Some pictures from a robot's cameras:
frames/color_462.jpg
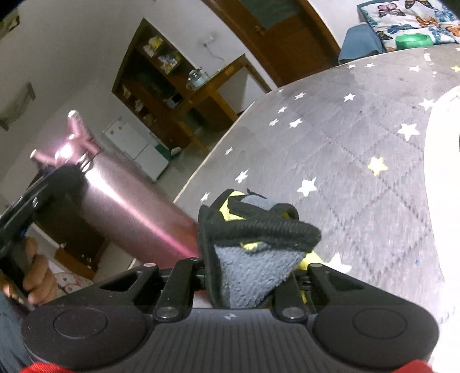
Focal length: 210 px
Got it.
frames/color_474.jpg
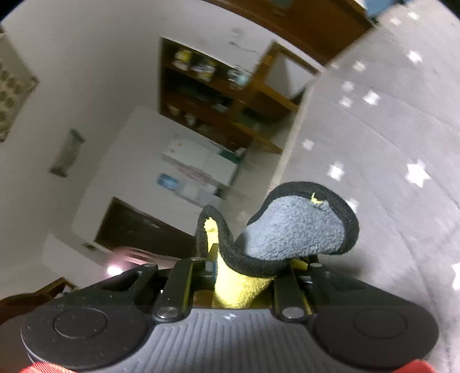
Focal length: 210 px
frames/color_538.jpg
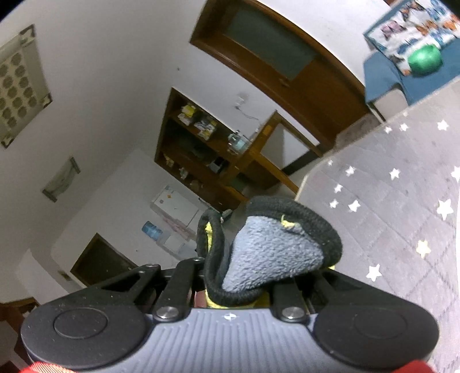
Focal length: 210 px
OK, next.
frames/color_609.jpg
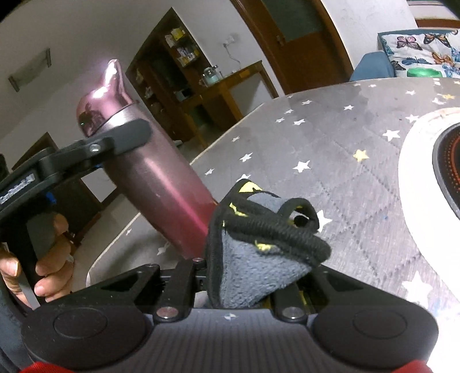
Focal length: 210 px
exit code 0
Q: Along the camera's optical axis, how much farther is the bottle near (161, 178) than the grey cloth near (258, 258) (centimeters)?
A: 7.8 centimetres.
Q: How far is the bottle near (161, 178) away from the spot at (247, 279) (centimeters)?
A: 10.8 centimetres.
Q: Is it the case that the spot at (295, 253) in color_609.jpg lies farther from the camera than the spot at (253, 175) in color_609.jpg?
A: No.
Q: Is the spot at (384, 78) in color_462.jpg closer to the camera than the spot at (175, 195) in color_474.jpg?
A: Yes.
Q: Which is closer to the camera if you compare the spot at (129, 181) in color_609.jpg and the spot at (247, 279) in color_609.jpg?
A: The spot at (247, 279) in color_609.jpg.
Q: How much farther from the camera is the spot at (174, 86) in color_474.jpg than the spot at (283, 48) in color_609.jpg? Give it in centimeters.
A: 235.5 centimetres.
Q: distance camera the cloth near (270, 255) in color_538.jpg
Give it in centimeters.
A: 7.0 centimetres.
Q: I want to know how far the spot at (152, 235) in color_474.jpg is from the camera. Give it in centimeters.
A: 473.4 centimetres.
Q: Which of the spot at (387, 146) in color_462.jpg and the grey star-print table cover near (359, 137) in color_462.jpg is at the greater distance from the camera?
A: The grey star-print table cover near (359, 137) in color_462.jpg.
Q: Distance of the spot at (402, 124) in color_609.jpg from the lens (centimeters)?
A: 21.0 centimetres.
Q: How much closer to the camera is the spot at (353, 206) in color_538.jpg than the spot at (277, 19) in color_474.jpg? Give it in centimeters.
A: 134.0 centimetres.
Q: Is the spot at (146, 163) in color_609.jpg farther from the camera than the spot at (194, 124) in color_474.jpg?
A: No.
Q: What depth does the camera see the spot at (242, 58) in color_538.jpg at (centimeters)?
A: 202.5 centimetres.
